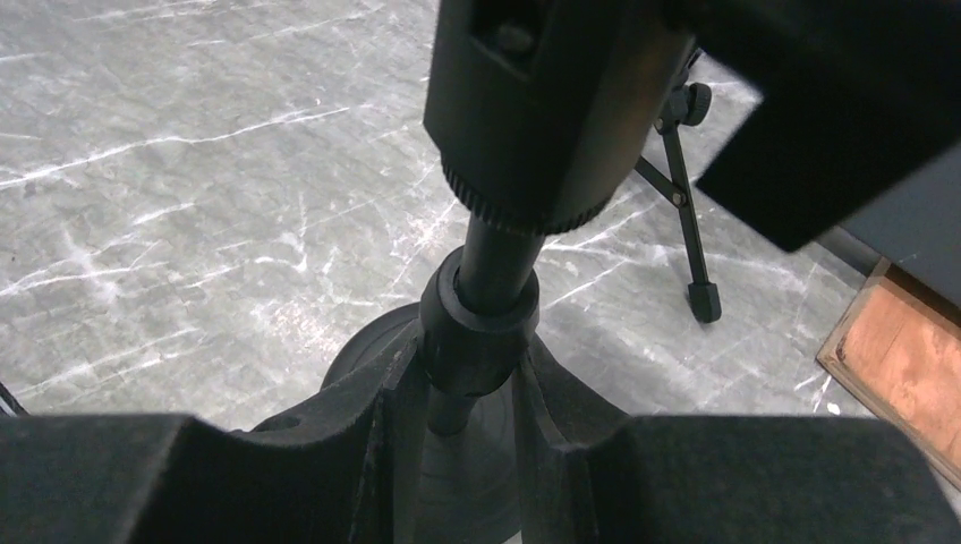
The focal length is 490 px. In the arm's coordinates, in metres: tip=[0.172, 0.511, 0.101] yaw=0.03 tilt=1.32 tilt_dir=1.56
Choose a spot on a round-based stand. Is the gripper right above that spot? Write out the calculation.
Round-based stand: at (468, 509)
Going straight down, the gripper lands at: (452, 392)
Error right in the image ≈ 0.008 m
Error up in the image ≈ -0.049 m
Image right, in the arm's axes = (cos(yaw), sin(yaw)) = (cos(0.03), sin(0.03)) = (1.000, 0.030)
Image up, in the arm's axes = (-sin(yaw), cos(yaw)) = (-0.030, 1.000)
Move = error right × image right + error up × image up = 0.008 × (1.000, 0.030) + (-0.049) × (-0.030, 1.000) = (0.009, -0.049) m
New position = tip + move = (0.172, 0.511) + (0.009, -0.049) = (0.181, 0.462) m
Length of the move = √(0.009² + (-0.049)²) = 0.050 m
Lined up (within 0.02 m)? 0.050 ≥ 0.02, so no
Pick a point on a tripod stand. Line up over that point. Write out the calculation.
Tripod stand: at (686, 108)
Going straight down, the gripper lands at: (452, 392)
Error right in the image ≈ 0.110 m
Error up in the image ≈ 0.132 m
Image right, in the arm's axes = (cos(yaw), sin(yaw)) = (cos(0.03), sin(0.03)) = (1.000, 0.030)
Image up, in the arm's axes = (-sin(yaw), cos(yaw)) = (-0.030, 1.000)
Move = error right × image right + error up × image up = 0.110 × (1.000, 0.030) + 0.132 × (-0.030, 1.000) = (0.106, 0.135) m
New position = tip + move = (0.172, 0.511) + (0.106, 0.135) = (0.278, 0.646) m
Length of the move = √(0.106² + 0.135²) = 0.172 m
Already lined up (within 0.02 m)? 0.172 ≥ 0.02, so no
